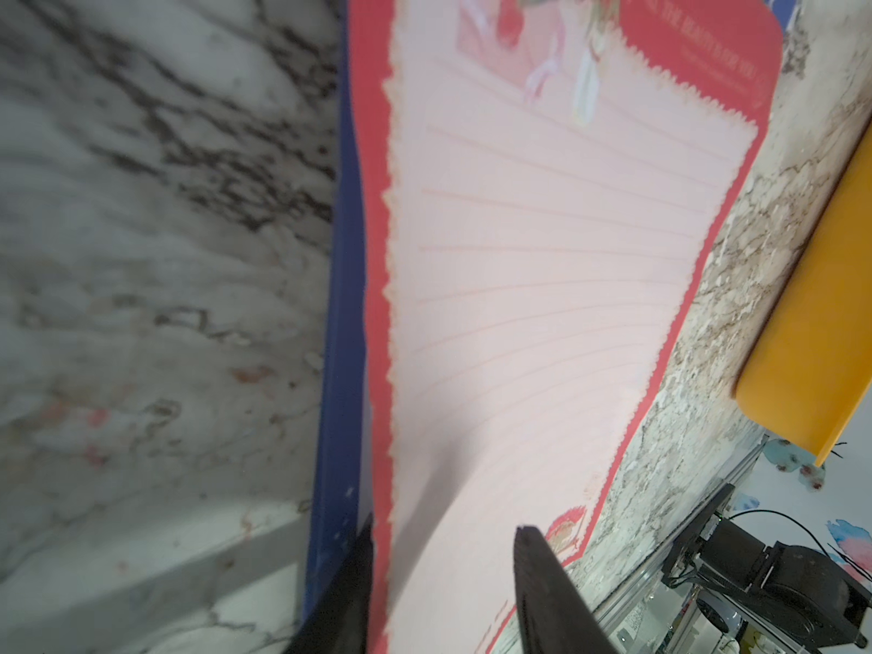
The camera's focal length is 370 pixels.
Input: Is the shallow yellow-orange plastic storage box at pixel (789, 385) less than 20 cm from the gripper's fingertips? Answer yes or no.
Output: No
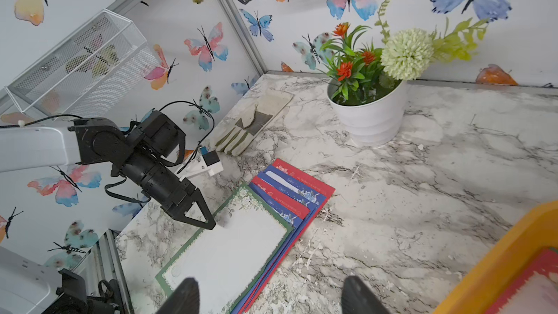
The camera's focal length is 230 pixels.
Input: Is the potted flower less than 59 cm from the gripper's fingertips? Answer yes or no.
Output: Yes
